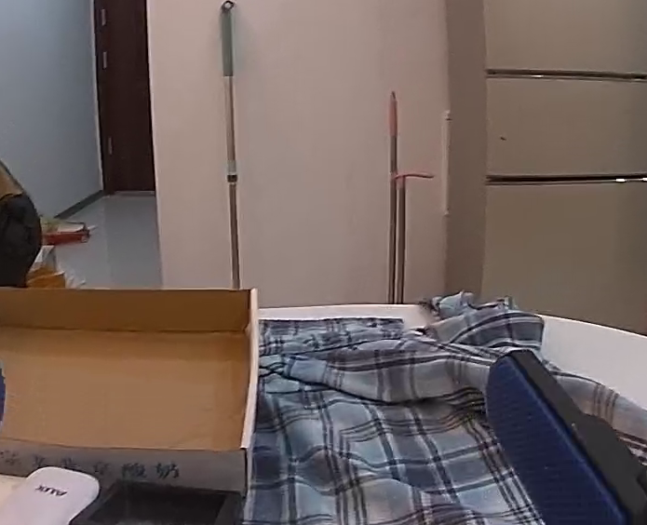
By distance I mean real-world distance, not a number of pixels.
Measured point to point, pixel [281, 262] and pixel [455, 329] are 4.7 feet apart.
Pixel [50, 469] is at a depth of 0.9 feet.
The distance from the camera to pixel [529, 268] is 4.6 feet.
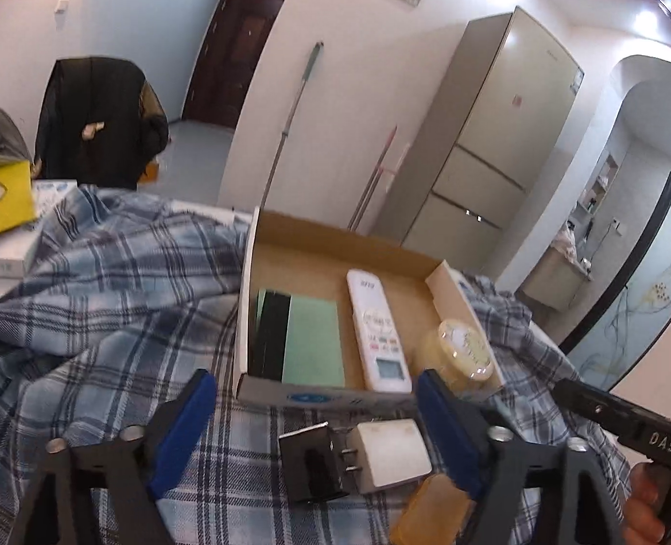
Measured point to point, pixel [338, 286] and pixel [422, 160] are 4.3 feet apart.
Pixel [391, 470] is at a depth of 0.5 feet.
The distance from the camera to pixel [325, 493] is 0.4 feet.
